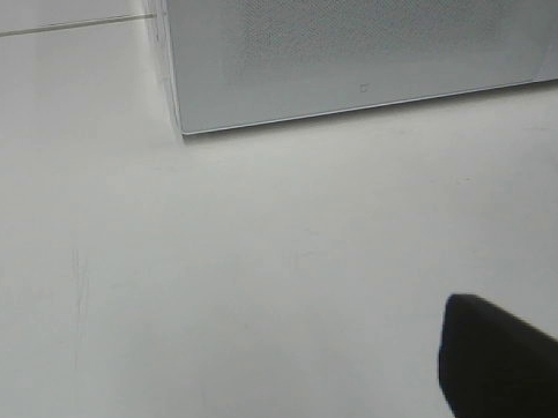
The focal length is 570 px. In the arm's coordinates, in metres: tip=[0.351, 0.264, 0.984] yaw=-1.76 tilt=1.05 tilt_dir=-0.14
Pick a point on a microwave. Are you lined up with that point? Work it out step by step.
Microwave: at (367, 35)
Going straight down, the gripper lands: below the image
Error right in the image: about 0.120 m
Error up in the image: about 0.363 m
Image right, in the arm's axes = (cos(yaw), sin(yaw)) = (cos(-1.76), sin(-1.76)) = (-0.188, -0.982)
Image up, in the arm's axes = (-sin(yaw), cos(yaw)) = (0.982, -0.188)
Move = error right * image right + error up * image up = 0.120 * (-0.188, -0.982) + 0.363 * (0.982, -0.188) = (0.334, -0.186) m
Target = tip + move = (0.351, 0.264) + (0.334, -0.186) = (0.685, 0.078) m
Distance to move = sqrt(0.334^2 + (-0.186)^2) = 0.382 m
Lined up (within 0.02 m)? 0.382 >= 0.02, so no
